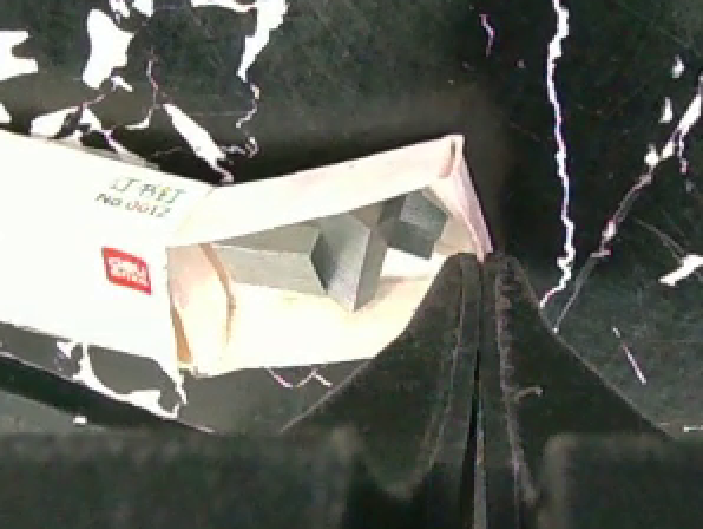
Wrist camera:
the surface at (383, 331) camera depth ... 16.0 centimeters
the surface at (123, 173) depth from viewpoint ... 15.9 centimeters
distance from camera to the surface at (185, 43) ... 14.6 centimeters
distance between the surface at (185, 43) and the surface at (682, 234) ... 8.4 centimeters
range to the surface at (678, 206) ... 13.8 centimeters
depth of the surface at (682, 234) ... 14.2 centimeters
distance from camera to the surface at (194, 183) ... 15.7 centimeters
